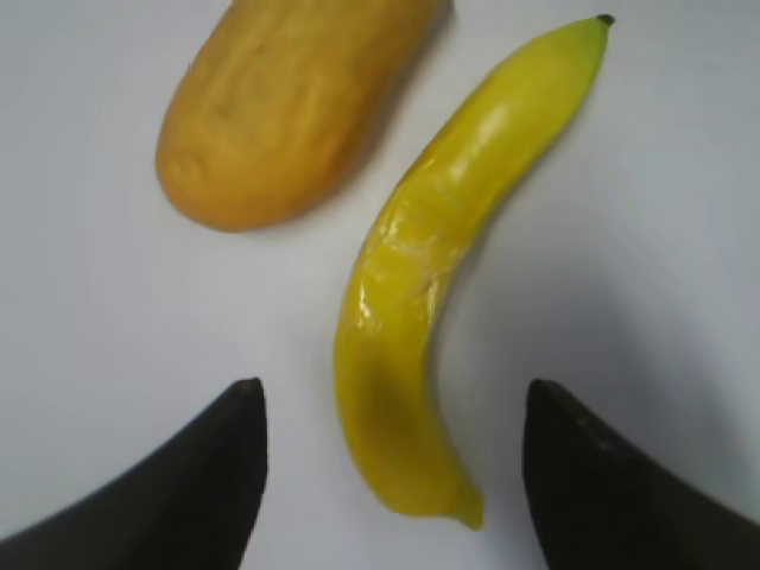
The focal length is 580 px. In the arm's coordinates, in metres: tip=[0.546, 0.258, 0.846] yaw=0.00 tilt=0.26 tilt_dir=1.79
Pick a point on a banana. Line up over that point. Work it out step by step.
Banana: pixel (416, 285)
Going straight down, the gripper lands at: (402, 350)
Error right in the image ≈ 0.004 m
Error up in the image ≈ 0.021 m
Image right, in the arm's axes = (cos(yaw), sin(yaw)) = (cos(0.00), sin(0.00)) = (1.000, 0.000)
Image up, in the arm's axes = (-sin(yaw), cos(yaw)) = (0.000, 1.000)
Move = error right * image right + error up * image up = 0.004 * (1.000, 0.000) + 0.021 * (0.000, 1.000) = (0.004, 0.021) m
Goal = tip + move = (0.546, 0.258) + (0.004, 0.021) = (0.550, 0.279) m
Distance to move = sqrt(0.004^2 + 0.021^2) = 0.021 m
Lined up before the move (within 0.02 m)? 0.021 >= 0.02, so no
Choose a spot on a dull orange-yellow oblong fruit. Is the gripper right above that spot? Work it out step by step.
Dull orange-yellow oblong fruit: pixel (285, 107)
Going straight down, the gripper lands at: (402, 350)
Error right in the image ≈ -0.032 m
Error up in the image ≈ 0.072 m
Image right, in the arm's axes = (cos(yaw), sin(yaw)) = (cos(0.00), sin(0.00)) = (1.000, 0.000)
Image up, in the arm's axes = (-sin(yaw), cos(yaw)) = (0.000, 1.000)
Move = error right * image right + error up * image up = -0.032 * (1.000, 0.000) + 0.072 * (0.000, 1.000) = (-0.032, 0.072) m
Goal = tip + move = (0.546, 0.258) + (-0.032, 0.072) = (0.514, 0.330) m
Distance to move = sqrt((-0.032)^2 + 0.072^2) = 0.079 m
Lined up (within 0.02 m)? 0.079 >= 0.02, so no
